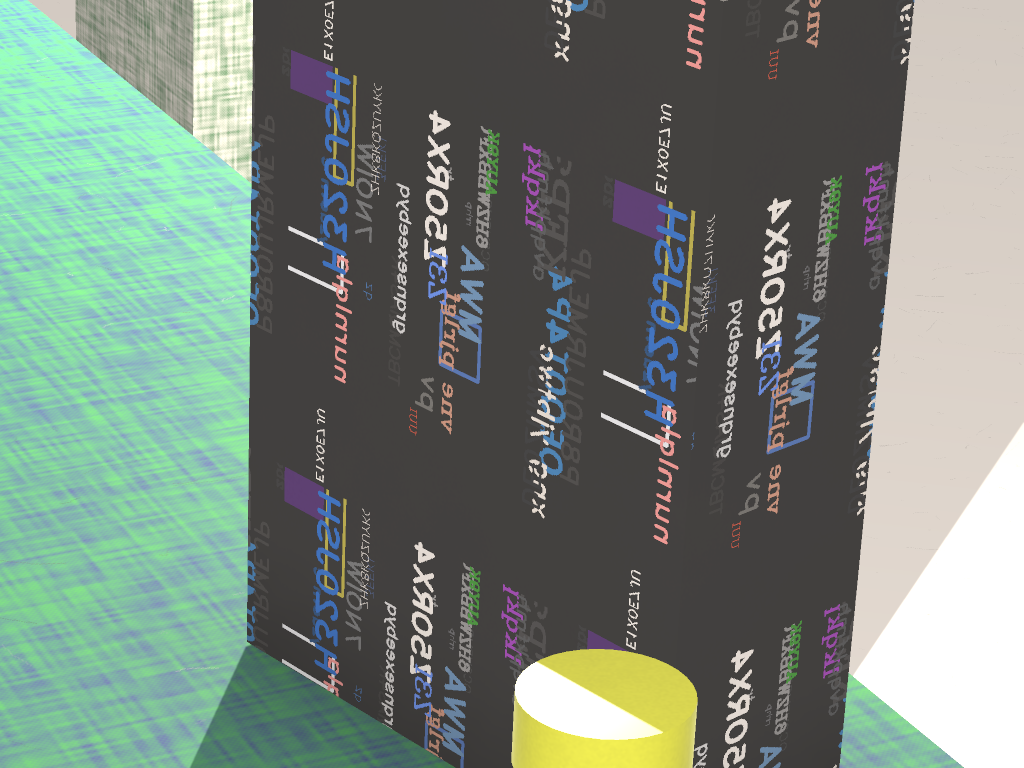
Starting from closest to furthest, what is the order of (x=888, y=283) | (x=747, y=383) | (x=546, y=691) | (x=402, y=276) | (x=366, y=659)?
(x=546, y=691), (x=747, y=383), (x=402, y=276), (x=366, y=659), (x=888, y=283)

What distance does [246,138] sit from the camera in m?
2.005

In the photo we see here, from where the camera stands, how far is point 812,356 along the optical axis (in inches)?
27.17

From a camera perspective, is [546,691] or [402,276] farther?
[402,276]

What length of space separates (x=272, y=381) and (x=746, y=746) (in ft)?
0.496

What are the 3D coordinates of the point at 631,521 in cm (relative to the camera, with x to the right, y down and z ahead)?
(2.6, 3.0, 69.1)

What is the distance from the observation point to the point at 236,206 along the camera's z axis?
3.622 ft

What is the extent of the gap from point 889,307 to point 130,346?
225.0 centimetres

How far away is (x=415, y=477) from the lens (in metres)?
0.745

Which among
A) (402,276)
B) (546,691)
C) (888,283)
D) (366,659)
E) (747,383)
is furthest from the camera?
(888,283)

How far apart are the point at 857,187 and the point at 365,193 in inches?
4.71

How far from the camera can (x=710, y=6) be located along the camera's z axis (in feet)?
2.081

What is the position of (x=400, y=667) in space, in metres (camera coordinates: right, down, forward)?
(-0.027, 0.069, 0.768)

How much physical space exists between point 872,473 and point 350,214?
2.116m

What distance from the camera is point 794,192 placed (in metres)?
0.667

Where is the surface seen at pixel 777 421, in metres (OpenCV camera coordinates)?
(0.058, 0.008, 0.689)

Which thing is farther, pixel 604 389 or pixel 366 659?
pixel 366 659

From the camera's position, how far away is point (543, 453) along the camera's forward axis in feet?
2.322

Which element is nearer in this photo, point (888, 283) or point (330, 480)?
point (330, 480)

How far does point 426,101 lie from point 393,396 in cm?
7.6

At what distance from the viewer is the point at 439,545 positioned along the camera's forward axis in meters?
0.744

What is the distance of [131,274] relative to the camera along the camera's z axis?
3.420 ft

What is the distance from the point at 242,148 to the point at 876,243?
4.404 ft
